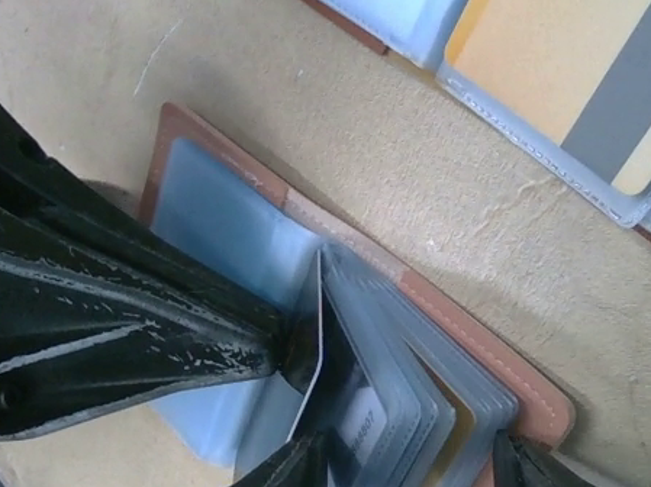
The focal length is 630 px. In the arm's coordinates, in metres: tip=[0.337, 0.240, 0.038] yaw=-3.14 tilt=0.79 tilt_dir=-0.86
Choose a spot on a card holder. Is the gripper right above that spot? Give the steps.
Card holder: pixel (545, 409)
Where the gripper would land: (410, 421)
Error right in the image ≈ 0.025 m
Error up in the image ≈ 0.000 m
Image right, in the arm's axes = (cos(yaw), sin(yaw)) = (cos(-3.14), sin(-3.14)) = (-1.000, -0.002)
Image up, in the arm's axes = (-sin(yaw), cos(yaw)) = (0.002, -1.000)
Move = error right × image right + error up × image up = 0.025 × (-1.000, -0.002) + 0.000 × (0.002, -1.000) = (-0.025, 0.000) m
Goal = tip + move = (0.337, 0.240) + (-0.025, 0.000) = (0.312, 0.240) m
Distance to move = √((-0.025)² + 0.000²) = 0.025 m
Lined up (within 0.02 m)? 0.025 ≥ 0.02, so no
